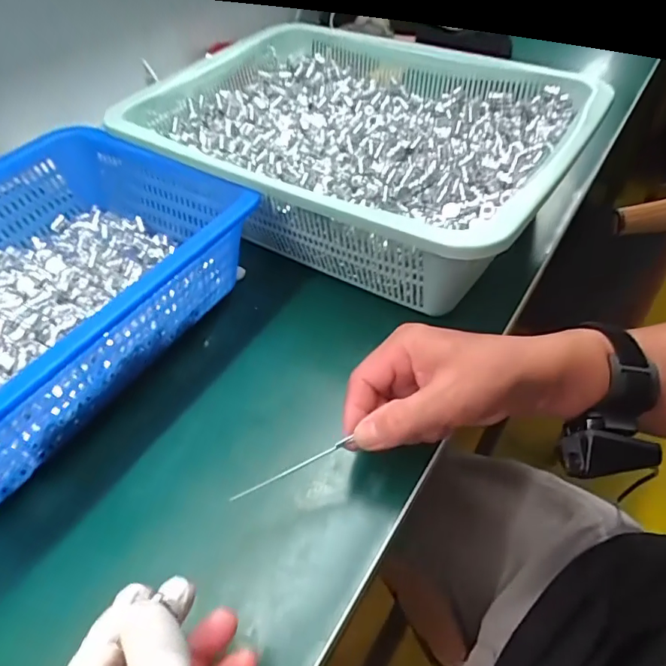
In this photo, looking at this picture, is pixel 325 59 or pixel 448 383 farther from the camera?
pixel 325 59

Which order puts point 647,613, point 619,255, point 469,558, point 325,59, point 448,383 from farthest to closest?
1. point 619,255
2. point 325,59
3. point 469,558
4. point 647,613
5. point 448,383

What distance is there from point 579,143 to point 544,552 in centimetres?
35.5

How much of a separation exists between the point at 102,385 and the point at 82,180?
0.919ft

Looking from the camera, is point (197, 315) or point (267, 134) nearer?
point (197, 315)

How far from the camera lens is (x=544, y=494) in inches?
19.73

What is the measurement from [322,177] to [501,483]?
36.7 cm

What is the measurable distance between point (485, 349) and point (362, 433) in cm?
9.6

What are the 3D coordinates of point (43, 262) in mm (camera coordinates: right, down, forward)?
(-274, -67, 479)

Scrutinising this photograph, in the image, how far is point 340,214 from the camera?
383 mm

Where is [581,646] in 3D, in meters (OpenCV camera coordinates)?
(0.200, 0.252, 0.406)

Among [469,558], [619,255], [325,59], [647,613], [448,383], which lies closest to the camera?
[448,383]

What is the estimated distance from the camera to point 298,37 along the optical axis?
25.87 inches

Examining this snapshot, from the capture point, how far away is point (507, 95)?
1.817 feet

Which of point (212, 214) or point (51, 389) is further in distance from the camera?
point (212, 214)

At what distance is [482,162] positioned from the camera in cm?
44.7

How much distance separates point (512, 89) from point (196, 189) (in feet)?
1.157

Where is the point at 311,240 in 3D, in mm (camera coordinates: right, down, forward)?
(-20, -84, 462)

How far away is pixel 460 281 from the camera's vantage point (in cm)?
41.6

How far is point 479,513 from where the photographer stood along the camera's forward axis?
535mm

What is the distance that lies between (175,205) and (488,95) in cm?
36.3

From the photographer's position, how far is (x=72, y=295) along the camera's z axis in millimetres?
431

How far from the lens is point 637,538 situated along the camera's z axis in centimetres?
49.0
